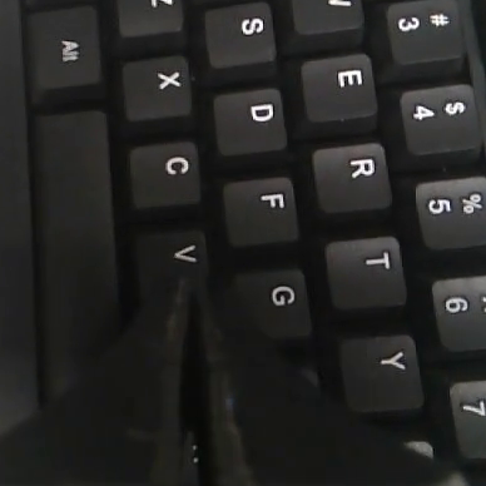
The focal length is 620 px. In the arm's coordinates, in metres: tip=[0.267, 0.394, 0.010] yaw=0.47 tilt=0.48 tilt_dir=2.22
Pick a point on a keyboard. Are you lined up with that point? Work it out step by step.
Keyboard: at (308, 107)
Going straight down, the gripper lands at: (192, 354)
Error right in the image ≈ 0.023 m
Error up in the image ≈ 0.050 m
Image right, in the arm's axes = (cos(yaw), sin(yaw)) = (cos(0.47), sin(0.47)) = (0.892, 0.453)
Image up, in the arm's axes = (-sin(yaw), cos(yaw)) = (-0.453, 0.892)
Move = error right * image right + error up * image up = 0.023 * (0.892, 0.453) + 0.050 * (-0.453, 0.892) = (-0.002, 0.055) m
Target = tip + move = (0.267, 0.394) + (-0.002, 0.055) = (0.265, 0.449) m
Distance to move = sqrt((-0.002)^2 + 0.055^2) = 0.055 m
Lined up (within 0.02 m)? 0.055 >= 0.02, so no
